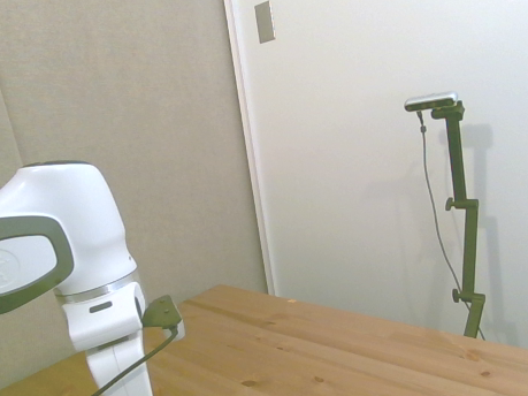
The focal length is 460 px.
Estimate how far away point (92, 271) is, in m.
0.46
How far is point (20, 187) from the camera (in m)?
0.43
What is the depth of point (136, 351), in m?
0.43
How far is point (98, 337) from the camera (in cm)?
42.3
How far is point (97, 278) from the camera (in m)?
0.46
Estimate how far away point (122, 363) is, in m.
0.43
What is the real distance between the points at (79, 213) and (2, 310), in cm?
10.9
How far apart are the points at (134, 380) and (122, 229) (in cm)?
15.7
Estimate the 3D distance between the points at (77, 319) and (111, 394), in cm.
7.8
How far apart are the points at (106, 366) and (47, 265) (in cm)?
10.7
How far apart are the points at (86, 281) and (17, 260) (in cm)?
7.0
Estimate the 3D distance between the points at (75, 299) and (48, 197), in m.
0.10
